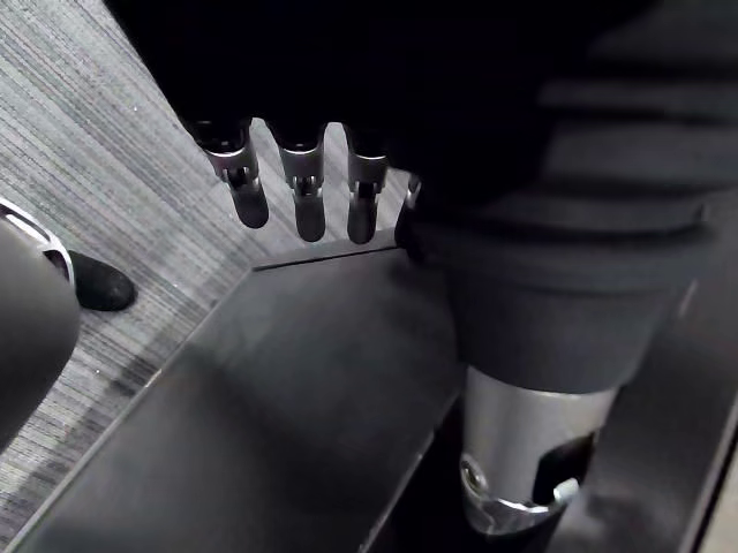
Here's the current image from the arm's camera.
Question: What depth would a depth sensor at the camera report for the spot at pixel (569, 413)? Tell me briefly.
Answer: The camera is 6.7 cm from the spot at pixel (569, 413).

Question: What depth would a depth sensor at the camera report for the spot at pixel (106, 171)? Tell me briefly.
Answer: The camera is 48.9 cm from the spot at pixel (106, 171).

Question: What depth would a depth sensor at the camera report for the spot at pixel (196, 454)? Tell me briefly.
Answer: The camera is 16.6 cm from the spot at pixel (196, 454).

Question: What depth would a depth sensor at the camera report for the spot at pixel (202, 212)? Tell me briefly.
Answer: The camera is 55.0 cm from the spot at pixel (202, 212).

Question: What depth would a depth sensor at the camera report for the spot at pixel (686, 332)? Tell me briefly.
Answer: The camera is 8.2 cm from the spot at pixel (686, 332).

Question: What depth would a depth sensor at the camera report for the spot at pixel (659, 522)? Tell me briefly.
Answer: The camera is 6.5 cm from the spot at pixel (659, 522).

